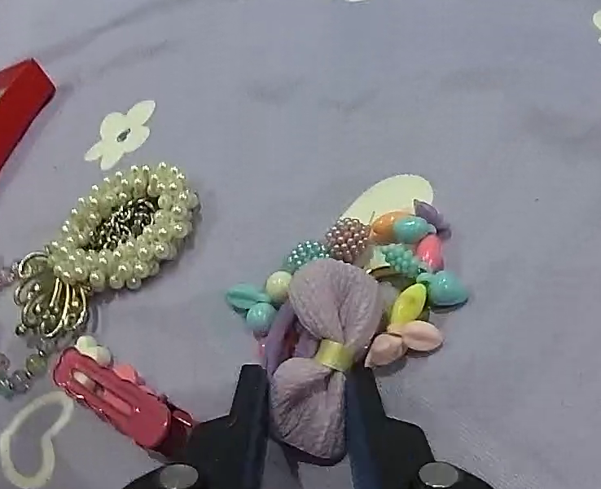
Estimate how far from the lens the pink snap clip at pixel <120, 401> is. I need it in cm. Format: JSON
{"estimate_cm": 14.3}

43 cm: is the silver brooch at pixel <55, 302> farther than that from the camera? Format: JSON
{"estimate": false}

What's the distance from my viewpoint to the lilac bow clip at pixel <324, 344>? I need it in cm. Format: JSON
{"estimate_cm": 12.6}

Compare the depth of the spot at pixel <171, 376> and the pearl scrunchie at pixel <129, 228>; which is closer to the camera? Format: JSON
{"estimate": "spot at pixel <171, 376>"}

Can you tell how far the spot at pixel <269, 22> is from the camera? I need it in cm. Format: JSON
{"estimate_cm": 24.0}

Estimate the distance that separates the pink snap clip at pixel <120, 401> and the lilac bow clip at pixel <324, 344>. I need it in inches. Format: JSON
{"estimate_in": 2.7}

